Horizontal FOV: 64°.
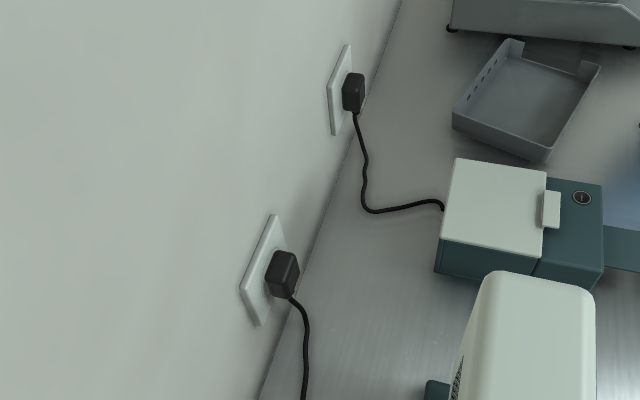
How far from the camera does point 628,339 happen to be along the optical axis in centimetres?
55.8

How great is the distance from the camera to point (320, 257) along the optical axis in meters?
0.656

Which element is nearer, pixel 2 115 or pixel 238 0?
pixel 2 115

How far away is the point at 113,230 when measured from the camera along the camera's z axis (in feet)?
0.874

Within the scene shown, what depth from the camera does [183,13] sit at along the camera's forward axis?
0.291m

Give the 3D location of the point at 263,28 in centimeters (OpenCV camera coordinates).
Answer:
(-4.5, -13.5, 40.0)

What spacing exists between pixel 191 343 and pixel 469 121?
1.698 ft

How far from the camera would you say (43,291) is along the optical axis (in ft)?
0.744

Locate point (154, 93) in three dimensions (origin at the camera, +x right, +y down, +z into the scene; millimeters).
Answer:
(-91, -58, 279)

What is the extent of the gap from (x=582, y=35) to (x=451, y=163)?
34.1cm

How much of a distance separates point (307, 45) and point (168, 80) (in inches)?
9.74

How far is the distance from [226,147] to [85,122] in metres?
0.149

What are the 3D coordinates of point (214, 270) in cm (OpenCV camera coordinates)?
(-8.2, 5.5, 39.6)

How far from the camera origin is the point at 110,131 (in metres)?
0.250

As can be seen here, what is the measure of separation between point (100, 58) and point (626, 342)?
58.6cm

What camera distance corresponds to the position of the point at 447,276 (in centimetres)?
62.4

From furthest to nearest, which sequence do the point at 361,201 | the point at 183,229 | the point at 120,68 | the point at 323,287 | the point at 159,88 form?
1. the point at 361,201
2. the point at 323,287
3. the point at 183,229
4. the point at 159,88
5. the point at 120,68

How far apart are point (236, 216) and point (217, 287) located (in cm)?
5.9

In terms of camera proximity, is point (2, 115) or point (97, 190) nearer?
point (2, 115)

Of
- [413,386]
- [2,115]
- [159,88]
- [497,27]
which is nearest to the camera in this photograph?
[2,115]

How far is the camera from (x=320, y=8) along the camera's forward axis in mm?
527

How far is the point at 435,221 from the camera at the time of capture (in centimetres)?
67.3
